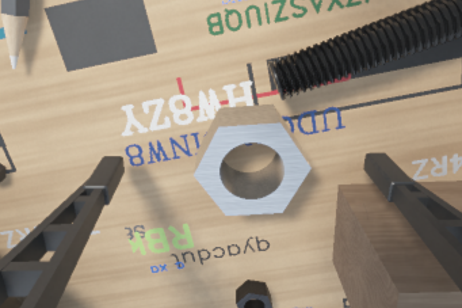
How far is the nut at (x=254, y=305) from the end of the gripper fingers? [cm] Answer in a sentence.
Measured from the fingertips, the nut at (x=254, y=305) is 8.7 centimetres away.

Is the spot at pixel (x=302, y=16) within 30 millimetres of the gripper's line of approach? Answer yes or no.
No

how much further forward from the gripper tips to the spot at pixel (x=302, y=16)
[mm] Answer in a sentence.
For the fingertips to be even with the spot at pixel (x=302, y=16), the arm must advance 12 millimetres.

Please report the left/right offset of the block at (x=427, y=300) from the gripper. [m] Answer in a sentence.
The side-to-side move that centers the gripper on the block at (x=427, y=300) is 0.051 metres right.

